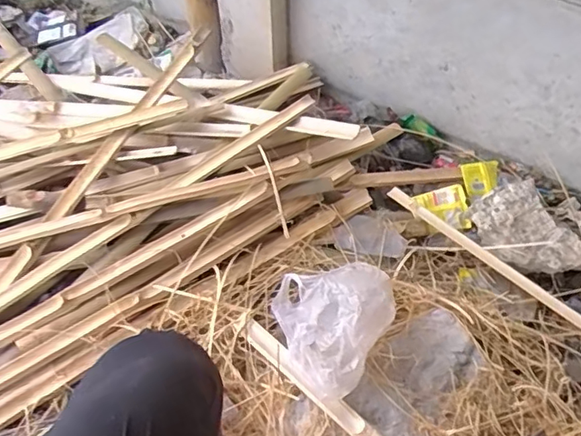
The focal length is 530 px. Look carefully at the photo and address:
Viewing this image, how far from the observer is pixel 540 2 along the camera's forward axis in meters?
0.941

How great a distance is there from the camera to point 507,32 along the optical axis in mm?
1013

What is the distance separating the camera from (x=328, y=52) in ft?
4.171

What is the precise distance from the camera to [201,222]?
3.382 feet

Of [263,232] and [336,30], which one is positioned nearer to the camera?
[263,232]

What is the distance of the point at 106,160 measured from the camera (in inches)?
43.44

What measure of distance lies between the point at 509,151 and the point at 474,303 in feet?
1.315

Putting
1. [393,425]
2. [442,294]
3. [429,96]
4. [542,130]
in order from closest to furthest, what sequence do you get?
[393,425] → [442,294] → [542,130] → [429,96]

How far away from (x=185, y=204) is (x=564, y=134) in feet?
2.555

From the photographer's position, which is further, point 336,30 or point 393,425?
point 336,30

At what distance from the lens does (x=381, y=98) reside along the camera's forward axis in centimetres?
125.4

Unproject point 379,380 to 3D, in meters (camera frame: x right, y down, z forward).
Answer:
(0.142, 0.260, 0.842)

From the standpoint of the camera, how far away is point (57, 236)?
1.020m

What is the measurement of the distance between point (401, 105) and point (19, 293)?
0.885 m

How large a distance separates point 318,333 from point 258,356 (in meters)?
0.138

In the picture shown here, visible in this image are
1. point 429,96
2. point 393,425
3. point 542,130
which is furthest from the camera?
point 429,96

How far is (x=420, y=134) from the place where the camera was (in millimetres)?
1243

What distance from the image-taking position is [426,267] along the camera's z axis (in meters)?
1.053

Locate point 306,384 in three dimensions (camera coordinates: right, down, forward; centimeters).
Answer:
(2.4, 25.2, 80.4)

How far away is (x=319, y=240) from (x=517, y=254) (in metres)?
0.391

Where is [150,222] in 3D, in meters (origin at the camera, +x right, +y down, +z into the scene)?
(-0.267, 0.010, 1.038)

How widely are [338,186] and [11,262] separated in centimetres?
63.3
